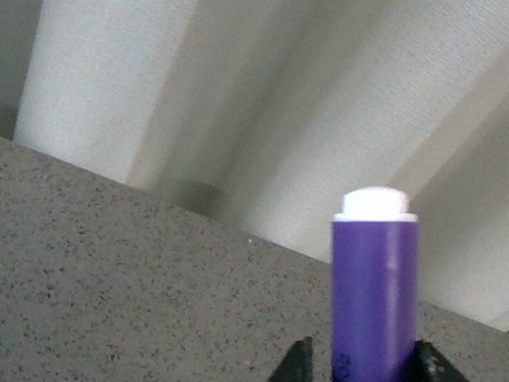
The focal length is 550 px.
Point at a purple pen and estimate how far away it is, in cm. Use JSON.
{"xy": [376, 229], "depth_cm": 8.8}
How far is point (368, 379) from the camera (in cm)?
8.9
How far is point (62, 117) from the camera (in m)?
0.305
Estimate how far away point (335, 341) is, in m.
0.092
